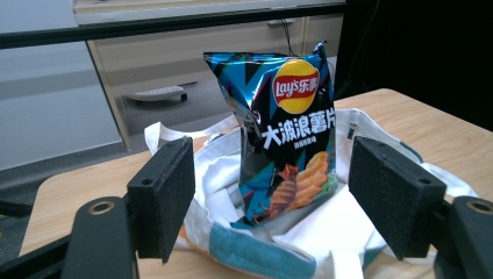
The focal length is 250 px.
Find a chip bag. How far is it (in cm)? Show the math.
Location: (274, 84)
Edges: (265, 53), (291, 210)
Size in the image = sqrt((291 - 265)^2 + (210 - 53)^2) = 159 px
Physical size: about 17.7 cm
Depth = focal length * physical size / size in the image = 250 * 17.7 / 159 = 27.8 cm
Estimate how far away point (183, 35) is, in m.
1.258
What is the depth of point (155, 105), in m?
1.841
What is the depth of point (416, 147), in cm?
46.5
